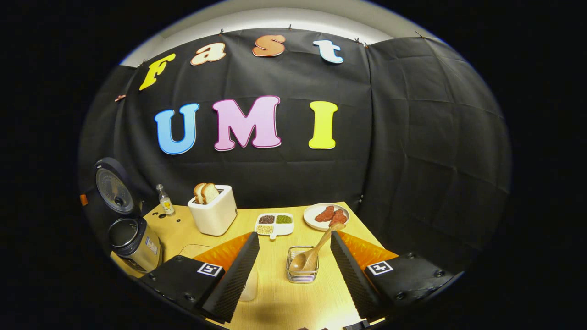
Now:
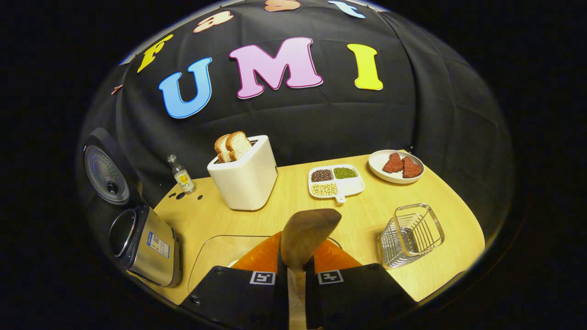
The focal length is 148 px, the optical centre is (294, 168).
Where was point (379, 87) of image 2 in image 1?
[331, 146]
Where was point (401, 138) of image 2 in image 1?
[349, 189]
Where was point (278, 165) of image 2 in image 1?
[238, 207]
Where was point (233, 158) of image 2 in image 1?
[205, 202]
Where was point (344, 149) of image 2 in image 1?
[294, 198]
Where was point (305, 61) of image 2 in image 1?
[269, 123]
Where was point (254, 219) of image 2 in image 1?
[215, 241]
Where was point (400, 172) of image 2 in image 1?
[328, 222]
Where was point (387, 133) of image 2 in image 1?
[336, 185]
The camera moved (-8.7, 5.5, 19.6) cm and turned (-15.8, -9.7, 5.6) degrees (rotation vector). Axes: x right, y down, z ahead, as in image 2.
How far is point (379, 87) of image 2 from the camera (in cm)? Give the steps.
In image 1: (331, 146)
Lens distortion: too large to triangulate
Depth ~ 53.8 cm
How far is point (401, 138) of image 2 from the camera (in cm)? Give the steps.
In image 1: (349, 189)
Lens distortion: too large to triangulate
Depth ~ 68.9 cm
